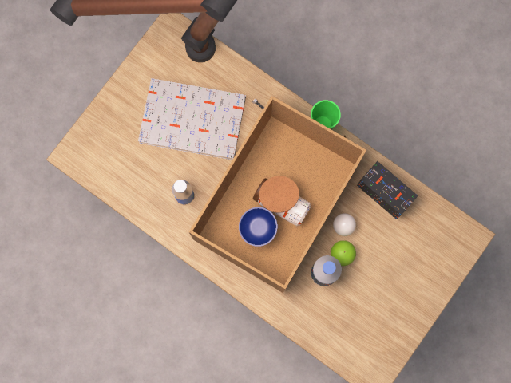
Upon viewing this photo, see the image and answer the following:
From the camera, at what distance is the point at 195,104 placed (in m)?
2.300

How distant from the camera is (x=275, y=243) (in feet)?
7.420

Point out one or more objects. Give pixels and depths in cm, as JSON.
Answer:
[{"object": "box", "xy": [386, 190], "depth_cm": 220.4}, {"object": "ball", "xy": [344, 224], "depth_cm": 221.5}]

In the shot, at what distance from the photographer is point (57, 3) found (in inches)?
78.57

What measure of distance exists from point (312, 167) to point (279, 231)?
186 millimetres

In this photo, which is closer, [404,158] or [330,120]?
[330,120]

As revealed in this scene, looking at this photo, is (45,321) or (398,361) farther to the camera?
(45,321)

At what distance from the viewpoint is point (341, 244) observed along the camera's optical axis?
2211 mm

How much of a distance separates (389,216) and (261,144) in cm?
37.1

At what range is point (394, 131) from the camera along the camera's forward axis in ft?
10.149

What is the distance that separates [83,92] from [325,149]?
114.9 centimetres

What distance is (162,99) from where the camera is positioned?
90.64 inches

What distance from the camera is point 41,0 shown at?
3.174 metres

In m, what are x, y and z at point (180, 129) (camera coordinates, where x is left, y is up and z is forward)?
(0.189, 0.157, 2.289)

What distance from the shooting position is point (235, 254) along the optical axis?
7.406 ft

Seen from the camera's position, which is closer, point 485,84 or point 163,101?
point 163,101

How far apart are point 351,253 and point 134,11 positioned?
0.776 m

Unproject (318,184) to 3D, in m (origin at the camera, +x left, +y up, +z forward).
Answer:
(-0.161, 0.017, 2.286)
